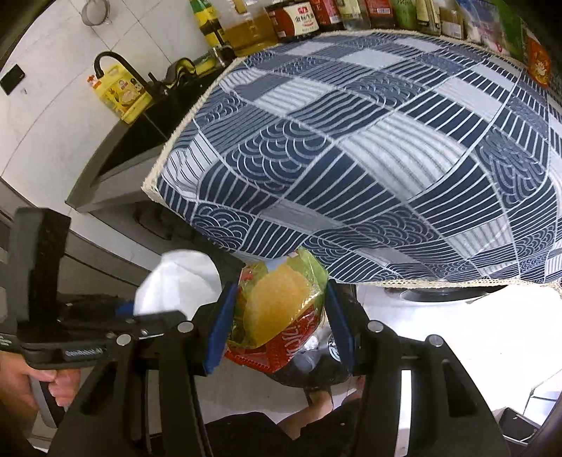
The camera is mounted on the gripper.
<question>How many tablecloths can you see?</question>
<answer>There is one tablecloth.</answer>
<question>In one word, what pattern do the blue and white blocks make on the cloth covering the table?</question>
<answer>Checkered</answer>
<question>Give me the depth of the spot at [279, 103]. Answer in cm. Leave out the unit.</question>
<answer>20.8</answer>
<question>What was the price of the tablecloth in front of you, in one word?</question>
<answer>Unknown</answer>
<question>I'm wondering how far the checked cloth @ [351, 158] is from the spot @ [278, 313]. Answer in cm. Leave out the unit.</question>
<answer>11.3</answer>
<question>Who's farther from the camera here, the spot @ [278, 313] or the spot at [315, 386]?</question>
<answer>spot at [315, 386]</answer>
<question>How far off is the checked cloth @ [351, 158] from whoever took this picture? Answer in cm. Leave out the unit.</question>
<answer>14.1</answer>
